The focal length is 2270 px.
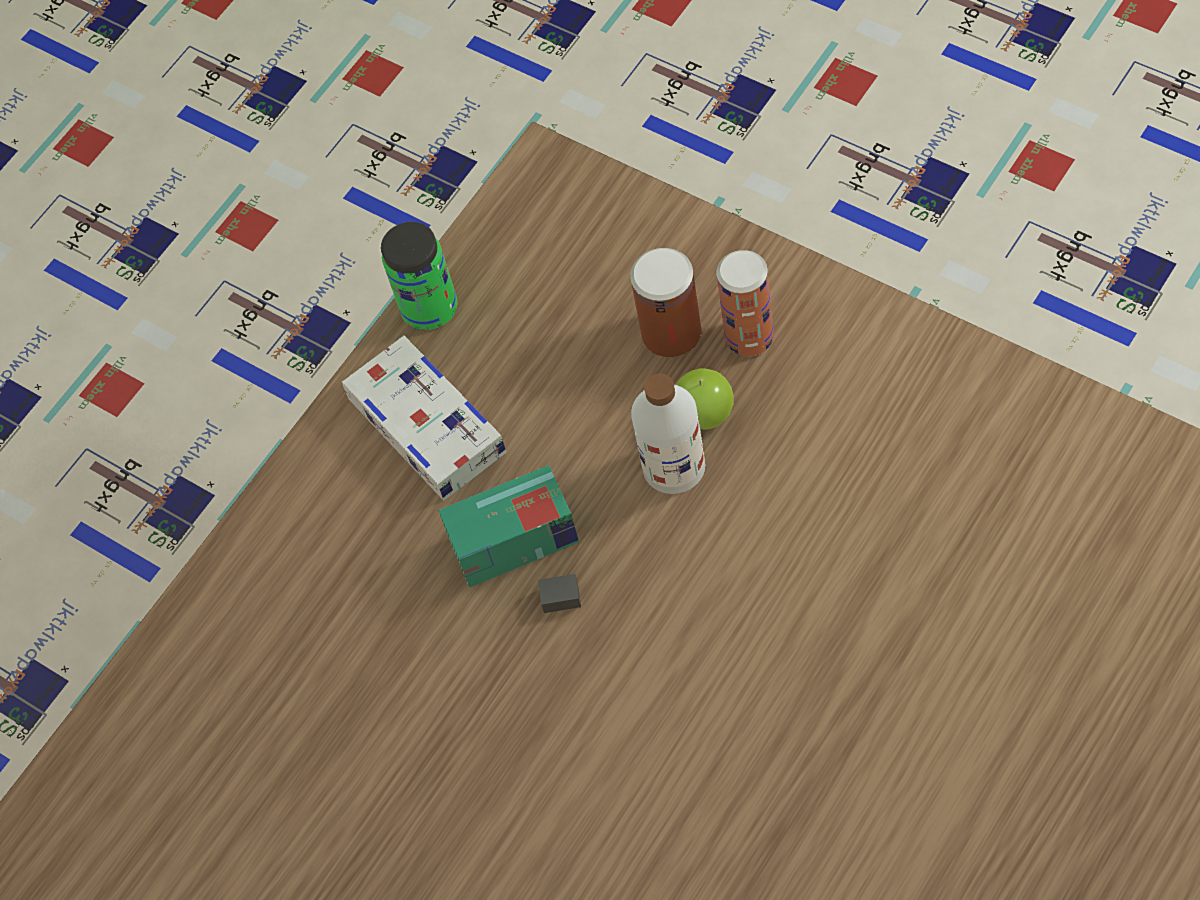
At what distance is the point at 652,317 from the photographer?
2.398 m

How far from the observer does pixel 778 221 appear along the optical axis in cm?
329.6

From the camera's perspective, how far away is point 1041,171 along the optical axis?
10.776ft

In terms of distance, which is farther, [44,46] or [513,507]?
[44,46]

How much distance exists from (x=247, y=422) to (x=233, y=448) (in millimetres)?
45

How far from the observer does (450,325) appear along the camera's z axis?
2.522 m

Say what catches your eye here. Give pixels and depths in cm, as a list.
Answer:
- can (666,302): 236.8 cm

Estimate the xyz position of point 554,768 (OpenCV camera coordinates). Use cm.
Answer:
(-4.5, 31.6, 224.9)

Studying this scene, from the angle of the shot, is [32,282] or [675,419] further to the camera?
[32,282]

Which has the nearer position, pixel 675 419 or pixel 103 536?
pixel 675 419

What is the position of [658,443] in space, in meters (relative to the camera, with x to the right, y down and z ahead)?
(0.059, -0.007, 2.292)

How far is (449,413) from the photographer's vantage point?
2.420m

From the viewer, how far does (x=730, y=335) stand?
2.428m

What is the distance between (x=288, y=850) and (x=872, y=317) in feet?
2.753

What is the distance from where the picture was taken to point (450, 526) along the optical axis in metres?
2.322

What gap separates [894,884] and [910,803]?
3.26 inches

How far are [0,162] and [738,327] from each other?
1.585 meters

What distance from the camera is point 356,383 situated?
8.048ft
